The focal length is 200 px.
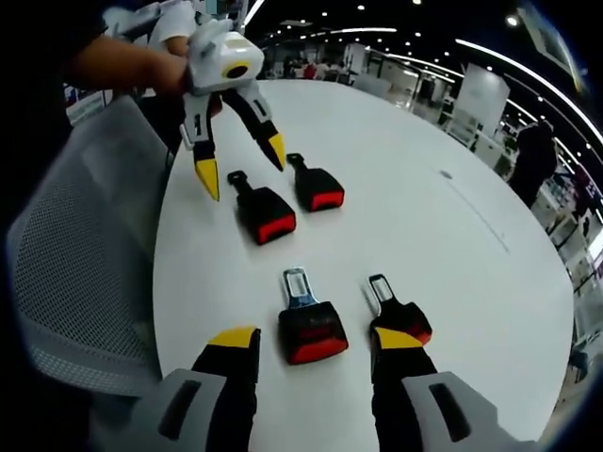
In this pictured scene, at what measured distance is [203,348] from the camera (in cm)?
14.4

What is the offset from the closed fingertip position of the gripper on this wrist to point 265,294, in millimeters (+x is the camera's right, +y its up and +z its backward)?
(-46, 0, -64)

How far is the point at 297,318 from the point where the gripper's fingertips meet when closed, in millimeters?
30

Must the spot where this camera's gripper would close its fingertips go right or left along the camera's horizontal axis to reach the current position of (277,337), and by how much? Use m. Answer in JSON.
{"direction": "left", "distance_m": 0.032}

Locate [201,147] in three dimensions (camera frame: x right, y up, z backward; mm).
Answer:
(-116, 93, -182)

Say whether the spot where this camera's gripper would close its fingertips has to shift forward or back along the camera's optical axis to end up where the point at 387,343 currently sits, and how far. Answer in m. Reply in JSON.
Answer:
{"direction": "back", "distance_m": 0.043}

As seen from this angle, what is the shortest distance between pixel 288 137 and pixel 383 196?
0.261 meters

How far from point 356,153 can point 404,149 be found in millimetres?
192

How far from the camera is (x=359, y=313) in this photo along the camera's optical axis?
0.186m

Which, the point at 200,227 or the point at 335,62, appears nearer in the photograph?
the point at 200,227

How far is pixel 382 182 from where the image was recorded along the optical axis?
0.344m

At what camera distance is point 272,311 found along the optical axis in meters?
0.179

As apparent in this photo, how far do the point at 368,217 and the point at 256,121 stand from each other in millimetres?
197

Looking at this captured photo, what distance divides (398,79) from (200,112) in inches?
233.62

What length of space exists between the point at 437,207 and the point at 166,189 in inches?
19.40

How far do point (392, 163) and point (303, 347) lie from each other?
16.27 inches

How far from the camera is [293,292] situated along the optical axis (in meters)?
0.189

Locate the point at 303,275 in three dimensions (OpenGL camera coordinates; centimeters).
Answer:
(-0.4, -4.3, -20.0)

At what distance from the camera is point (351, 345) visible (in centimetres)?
16.4

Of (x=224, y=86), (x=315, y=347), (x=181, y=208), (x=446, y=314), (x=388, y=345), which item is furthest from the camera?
(x=181, y=208)

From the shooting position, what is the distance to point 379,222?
27.3 cm

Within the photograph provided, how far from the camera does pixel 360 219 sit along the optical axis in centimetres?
27.2

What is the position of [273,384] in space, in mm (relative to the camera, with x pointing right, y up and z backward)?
(-29, -131, -134)

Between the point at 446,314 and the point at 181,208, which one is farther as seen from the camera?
the point at 181,208

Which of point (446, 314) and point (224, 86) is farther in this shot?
point (446, 314)

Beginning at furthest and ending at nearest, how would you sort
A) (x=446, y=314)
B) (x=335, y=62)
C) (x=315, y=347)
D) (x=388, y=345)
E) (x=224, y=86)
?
1. (x=335, y=62)
2. (x=446, y=314)
3. (x=224, y=86)
4. (x=315, y=347)
5. (x=388, y=345)

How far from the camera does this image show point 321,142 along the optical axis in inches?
16.69
